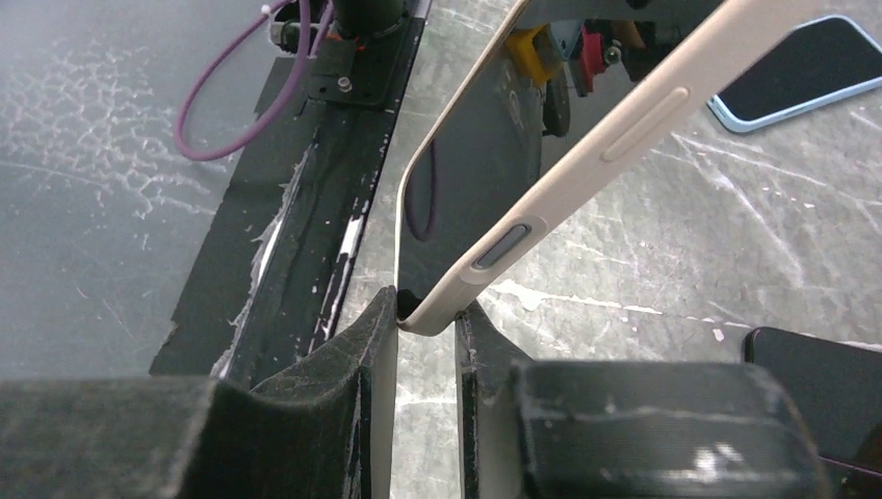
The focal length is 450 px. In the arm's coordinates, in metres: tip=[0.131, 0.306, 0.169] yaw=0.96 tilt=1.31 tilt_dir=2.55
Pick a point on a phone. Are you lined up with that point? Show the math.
Phone: at (822, 67)
Where the gripper would land if it went straight down: (431, 304)
Error right in the picture: about 0.301 m
Error up in the picture: about 0.243 m
Picture right, in the arm's axes = (cos(yaw), sin(yaw)) = (cos(0.96), sin(0.96)) = (0.574, 0.819)
Picture up, in the arm's axes = (-sin(yaw), cos(yaw)) = (-0.819, 0.574)
Move = error right * picture right + error up * picture up = 0.301 * (0.574, 0.819) + 0.243 * (-0.819, 0.574) = (-0.026, 0.386) m
Goal = tip + move = (0.131, 0.306) + (-0.026, 0.386) = (0.105, 0.692) m
Length of the move = sqrt((-0.026)^2 + 0.386^2) = 0.387 m
Lined up (within 0.02 m)? 0.387 >= 0.02, so no
